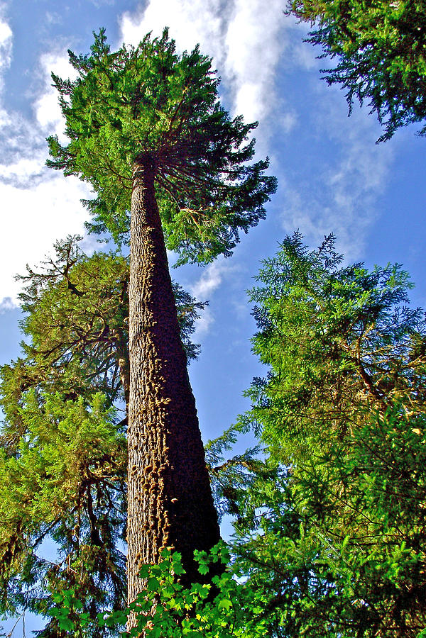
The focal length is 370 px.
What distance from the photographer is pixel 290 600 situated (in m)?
2.49

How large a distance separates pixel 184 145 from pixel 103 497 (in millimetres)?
7344

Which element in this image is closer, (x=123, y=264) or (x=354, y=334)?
(x=354, y=334)

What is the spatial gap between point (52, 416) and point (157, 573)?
383cm

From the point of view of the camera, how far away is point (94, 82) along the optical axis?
26.6 ft

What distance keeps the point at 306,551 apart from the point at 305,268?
440cm

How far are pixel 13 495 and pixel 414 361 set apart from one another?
4973 mm

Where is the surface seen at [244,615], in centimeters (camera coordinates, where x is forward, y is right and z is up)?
(212, 18, -171)

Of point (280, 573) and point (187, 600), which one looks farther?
point (280, 573)

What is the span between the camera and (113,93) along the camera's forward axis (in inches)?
307

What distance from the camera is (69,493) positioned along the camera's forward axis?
4629mm

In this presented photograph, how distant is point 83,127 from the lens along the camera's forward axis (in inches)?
351

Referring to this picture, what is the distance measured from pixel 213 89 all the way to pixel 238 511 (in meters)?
8.81

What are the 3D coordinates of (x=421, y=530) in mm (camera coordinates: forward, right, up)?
(2473, 1401, -1425)

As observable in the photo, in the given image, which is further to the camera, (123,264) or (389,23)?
(123,264)

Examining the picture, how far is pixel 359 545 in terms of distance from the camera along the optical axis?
279 cm

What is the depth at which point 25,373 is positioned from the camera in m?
8.34

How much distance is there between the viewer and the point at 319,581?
253cm

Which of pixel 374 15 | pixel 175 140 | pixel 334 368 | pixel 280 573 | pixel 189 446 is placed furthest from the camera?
pixel 175 140

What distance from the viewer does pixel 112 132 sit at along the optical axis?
7.19 m

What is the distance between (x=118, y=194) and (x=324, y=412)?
6.72 meters

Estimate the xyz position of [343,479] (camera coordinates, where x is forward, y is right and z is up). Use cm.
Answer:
(300, 106, -131)

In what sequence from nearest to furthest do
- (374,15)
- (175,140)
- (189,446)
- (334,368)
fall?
(189,446) < (334,368) < (374,15) < (175,140)
